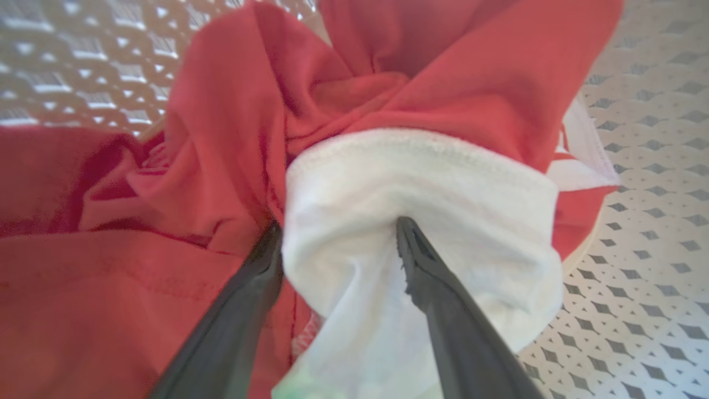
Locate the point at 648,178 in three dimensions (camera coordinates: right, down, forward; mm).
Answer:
(221, -9, 192)

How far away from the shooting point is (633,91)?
18.2 cm

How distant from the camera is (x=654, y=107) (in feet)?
0.598

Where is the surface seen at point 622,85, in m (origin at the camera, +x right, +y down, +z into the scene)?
(0.190, -0.074, 0.181)

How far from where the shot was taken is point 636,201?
0.195 meters

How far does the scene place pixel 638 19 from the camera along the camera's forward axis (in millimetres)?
170

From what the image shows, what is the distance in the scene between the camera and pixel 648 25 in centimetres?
17.0

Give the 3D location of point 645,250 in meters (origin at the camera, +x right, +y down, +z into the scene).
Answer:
(0.226, 0.047, 0.197)

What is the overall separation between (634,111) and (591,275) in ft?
0.408

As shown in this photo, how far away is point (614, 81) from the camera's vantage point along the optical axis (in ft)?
0.593

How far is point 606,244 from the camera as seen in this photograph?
0.659 feet

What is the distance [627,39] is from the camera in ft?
0.569

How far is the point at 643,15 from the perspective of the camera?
169mm
